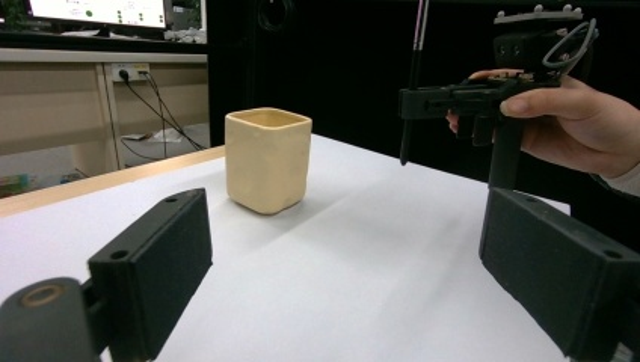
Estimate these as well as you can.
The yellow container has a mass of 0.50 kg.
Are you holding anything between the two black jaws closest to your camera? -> No, those jaws are open and there is nothing between them being gripped.
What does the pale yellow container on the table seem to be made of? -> Glazed ceramic
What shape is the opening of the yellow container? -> Square with rounded corners
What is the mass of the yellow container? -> The yellow container has a mass of 0.50 kg.
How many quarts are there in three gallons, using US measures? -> There are 12 quarts in three US gallons.
How far apart, point to point, are pixel (242, 258) and pixel (372, 128)? Give it in m. -> 0.936 m.
The cup seen at (267, 160) closer than 0.1 m to the lens? Answer yes or no. -> No.
